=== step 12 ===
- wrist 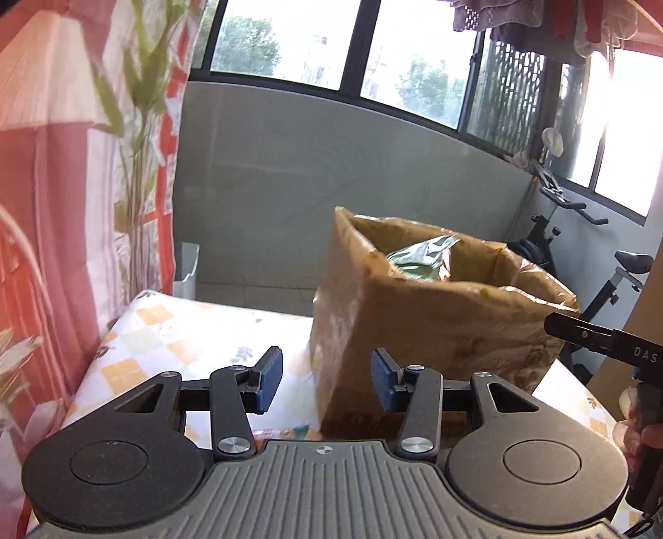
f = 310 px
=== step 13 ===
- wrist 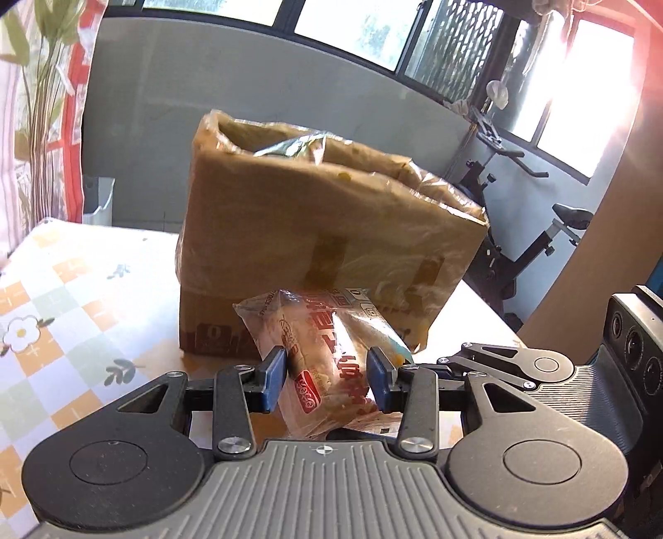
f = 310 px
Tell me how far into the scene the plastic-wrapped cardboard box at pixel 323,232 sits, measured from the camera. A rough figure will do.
25 centimeters.
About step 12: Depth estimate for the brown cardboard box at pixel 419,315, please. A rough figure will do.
26 centimeters.
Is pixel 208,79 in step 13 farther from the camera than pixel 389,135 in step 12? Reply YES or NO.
NO.
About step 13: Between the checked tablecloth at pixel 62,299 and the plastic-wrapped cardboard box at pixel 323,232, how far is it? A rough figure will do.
33 centimeters.
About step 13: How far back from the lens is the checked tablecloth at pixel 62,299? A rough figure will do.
28 centimeters.
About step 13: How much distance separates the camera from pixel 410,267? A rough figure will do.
29 centimeters.
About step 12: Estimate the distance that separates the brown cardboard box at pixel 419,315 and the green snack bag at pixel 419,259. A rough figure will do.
9 centimeters.
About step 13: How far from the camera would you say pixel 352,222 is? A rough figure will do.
25 centimeters.
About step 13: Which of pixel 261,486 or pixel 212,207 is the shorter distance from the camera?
Pixel 261,486.
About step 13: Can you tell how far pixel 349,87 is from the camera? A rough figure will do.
134 centimeters.
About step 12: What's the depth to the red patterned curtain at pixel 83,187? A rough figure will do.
30 centimeters.
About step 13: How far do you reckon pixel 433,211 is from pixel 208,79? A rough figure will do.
129 centimeters.
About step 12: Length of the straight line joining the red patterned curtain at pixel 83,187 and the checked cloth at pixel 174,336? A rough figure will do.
26 centimeters.
